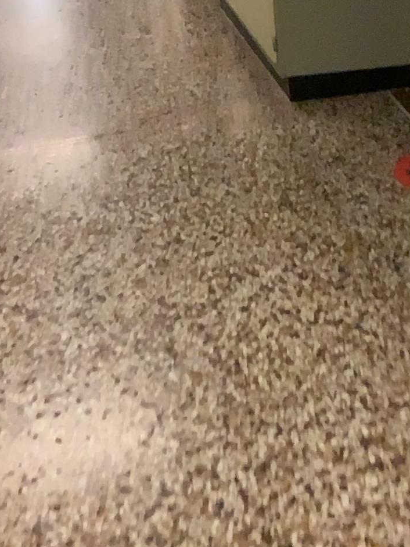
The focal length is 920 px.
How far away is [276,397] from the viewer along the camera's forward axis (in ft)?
6.60

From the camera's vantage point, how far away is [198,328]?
89.1 inches

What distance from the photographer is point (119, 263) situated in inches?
100

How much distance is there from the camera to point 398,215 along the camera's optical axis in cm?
258

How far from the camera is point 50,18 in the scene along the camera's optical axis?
14.7ft

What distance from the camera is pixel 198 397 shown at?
6.72 ft

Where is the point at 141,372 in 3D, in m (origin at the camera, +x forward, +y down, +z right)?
(2.15, 0.22, -0.14)

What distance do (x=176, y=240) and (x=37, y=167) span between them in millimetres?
737

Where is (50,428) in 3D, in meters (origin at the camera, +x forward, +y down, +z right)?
(2.02, 0.33, -0.33)

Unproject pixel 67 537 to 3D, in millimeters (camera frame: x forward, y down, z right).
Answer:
(1756, 484, -251)

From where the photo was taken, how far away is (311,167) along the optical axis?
9.47ft

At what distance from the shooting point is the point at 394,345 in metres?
2.11

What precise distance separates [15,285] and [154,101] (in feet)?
3.97

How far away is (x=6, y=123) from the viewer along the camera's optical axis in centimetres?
345
